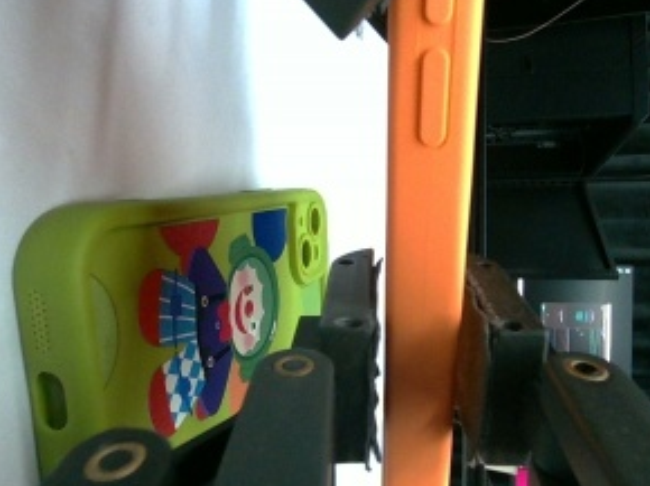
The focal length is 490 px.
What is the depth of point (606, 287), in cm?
147.6
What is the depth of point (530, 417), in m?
0.075
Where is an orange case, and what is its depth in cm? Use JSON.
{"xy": [438, 10], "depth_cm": 6.9}
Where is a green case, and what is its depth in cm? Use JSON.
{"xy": [166, 287], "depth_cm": 11.9}
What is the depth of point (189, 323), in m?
0.129
